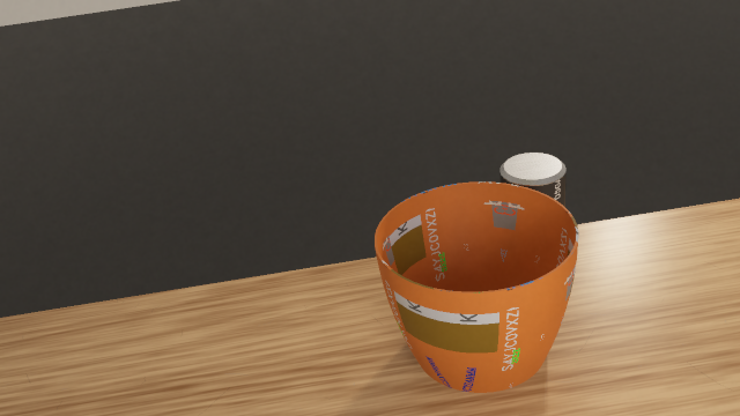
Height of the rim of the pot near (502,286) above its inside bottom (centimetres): 12.4 cm
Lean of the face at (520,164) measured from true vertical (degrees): 90 deg
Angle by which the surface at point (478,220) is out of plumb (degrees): 8 deg
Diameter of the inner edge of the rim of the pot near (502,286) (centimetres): 17.2 cm
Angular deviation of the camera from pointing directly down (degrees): 59 deg
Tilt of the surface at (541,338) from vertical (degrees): 12 deg
